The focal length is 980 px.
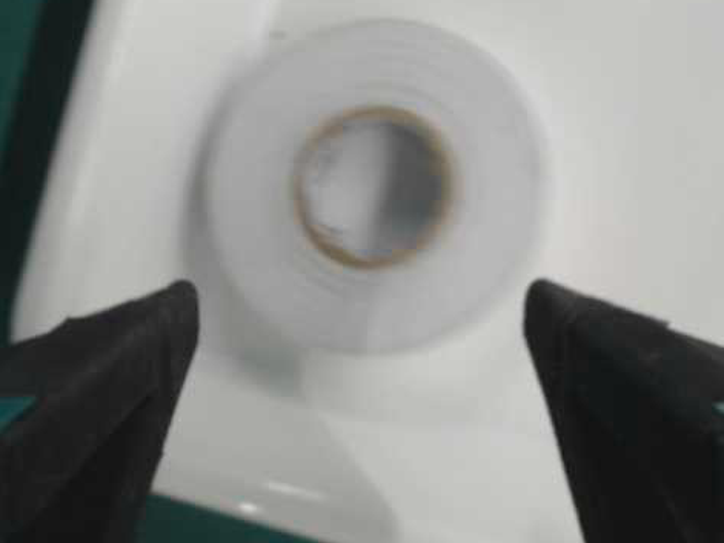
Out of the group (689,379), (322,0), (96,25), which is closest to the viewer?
(689,379)

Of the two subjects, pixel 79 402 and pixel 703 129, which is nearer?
pixel 79 402

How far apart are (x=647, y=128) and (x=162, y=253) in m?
0.118

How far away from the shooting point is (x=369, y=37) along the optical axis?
217mm

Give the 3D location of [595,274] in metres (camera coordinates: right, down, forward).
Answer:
(0.054, 0.001, 0.227)

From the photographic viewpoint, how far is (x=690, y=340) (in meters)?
0.126

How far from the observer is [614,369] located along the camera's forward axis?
11.9 cm

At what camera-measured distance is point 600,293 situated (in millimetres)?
227

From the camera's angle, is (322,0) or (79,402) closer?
(79,402)

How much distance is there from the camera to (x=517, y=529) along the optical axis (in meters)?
0.228

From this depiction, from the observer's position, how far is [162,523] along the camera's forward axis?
0.240 metres

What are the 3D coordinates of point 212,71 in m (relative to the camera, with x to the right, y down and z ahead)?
(-0.036, -0.048, 0.234)

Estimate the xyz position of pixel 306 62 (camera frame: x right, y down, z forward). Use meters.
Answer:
(-0.012, -0.047, 0.217)

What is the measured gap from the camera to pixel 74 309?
0.232 metres

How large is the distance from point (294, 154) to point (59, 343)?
0.101m

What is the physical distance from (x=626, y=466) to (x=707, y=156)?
0.372ft

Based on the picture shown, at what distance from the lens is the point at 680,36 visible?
0.227 m

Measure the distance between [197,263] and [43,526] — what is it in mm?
115

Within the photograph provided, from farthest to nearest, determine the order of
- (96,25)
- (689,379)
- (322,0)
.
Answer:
1. (322,0)
2. (96,25)
3. (689,379)

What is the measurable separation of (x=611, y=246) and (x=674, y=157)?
2.5cm

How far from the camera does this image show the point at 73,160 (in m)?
0.217
